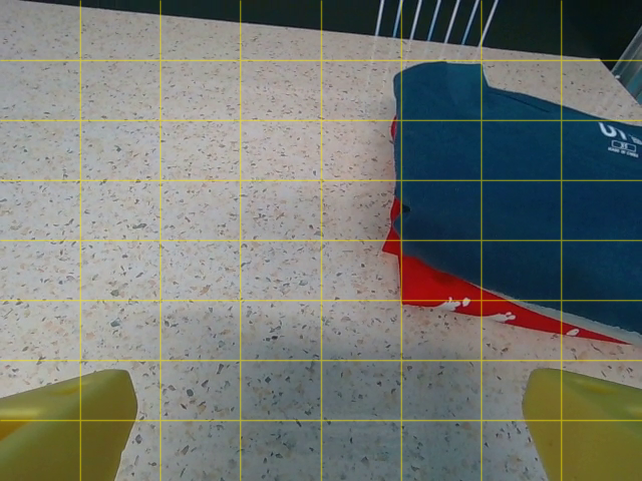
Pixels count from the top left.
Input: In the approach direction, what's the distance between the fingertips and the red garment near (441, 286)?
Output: 91 millimetres
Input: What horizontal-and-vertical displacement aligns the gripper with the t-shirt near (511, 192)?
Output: right: 79 millimetres / up: 19 millimetres
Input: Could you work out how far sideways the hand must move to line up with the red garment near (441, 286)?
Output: right: 55 millimetres
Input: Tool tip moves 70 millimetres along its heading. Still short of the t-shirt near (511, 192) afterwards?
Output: yes
